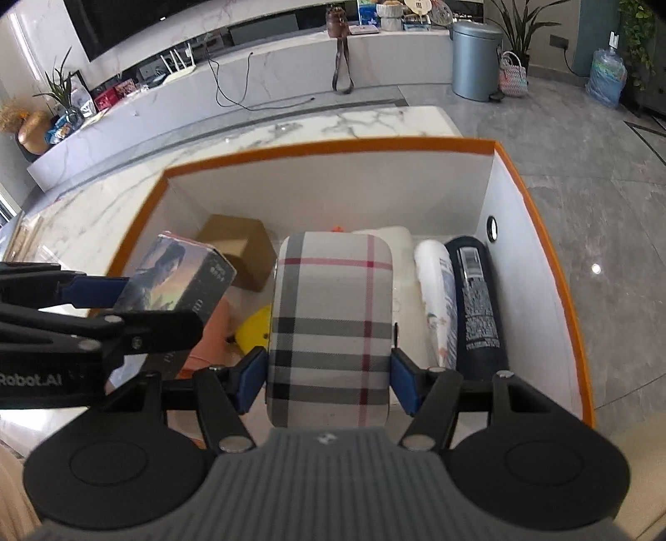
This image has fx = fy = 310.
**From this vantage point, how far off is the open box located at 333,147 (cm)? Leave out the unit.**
22.4

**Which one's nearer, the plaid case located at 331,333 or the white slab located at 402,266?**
plaid case

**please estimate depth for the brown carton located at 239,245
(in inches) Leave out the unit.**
10.0

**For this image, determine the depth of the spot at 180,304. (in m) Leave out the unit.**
0.133

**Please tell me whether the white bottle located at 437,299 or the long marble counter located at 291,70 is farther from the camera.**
long marble counter

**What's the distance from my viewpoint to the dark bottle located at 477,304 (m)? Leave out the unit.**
0.218

